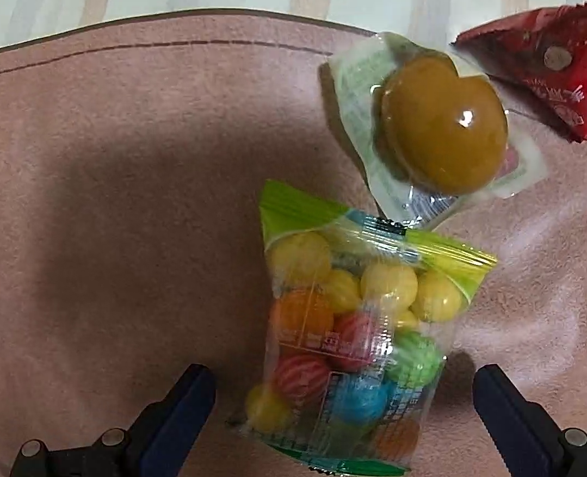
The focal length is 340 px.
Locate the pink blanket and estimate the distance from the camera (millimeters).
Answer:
(95, 228), 97 millimeters

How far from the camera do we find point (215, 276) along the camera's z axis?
102 mm

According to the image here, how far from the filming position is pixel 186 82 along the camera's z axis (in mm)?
88

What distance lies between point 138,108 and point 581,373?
0.660 feet

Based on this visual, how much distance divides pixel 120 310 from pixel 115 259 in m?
0.02

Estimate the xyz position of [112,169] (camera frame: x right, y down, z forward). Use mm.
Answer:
(-58, -23, 93)

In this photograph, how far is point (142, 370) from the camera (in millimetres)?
106

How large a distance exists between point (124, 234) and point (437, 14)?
0.12 meters

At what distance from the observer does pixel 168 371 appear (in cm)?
10.7

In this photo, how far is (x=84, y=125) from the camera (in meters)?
0.09

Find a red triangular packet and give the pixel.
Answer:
(551, 64)

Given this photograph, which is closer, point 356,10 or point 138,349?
point 356,10

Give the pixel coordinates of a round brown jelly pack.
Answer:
[441, 125]

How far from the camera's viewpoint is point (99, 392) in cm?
10.6

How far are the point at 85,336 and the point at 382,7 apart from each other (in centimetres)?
14.8

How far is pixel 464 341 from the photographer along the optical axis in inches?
3.89

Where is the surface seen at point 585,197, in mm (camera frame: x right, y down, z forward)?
(107, -19, 89)

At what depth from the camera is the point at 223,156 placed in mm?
94

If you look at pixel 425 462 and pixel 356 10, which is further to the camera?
pixel 425 462
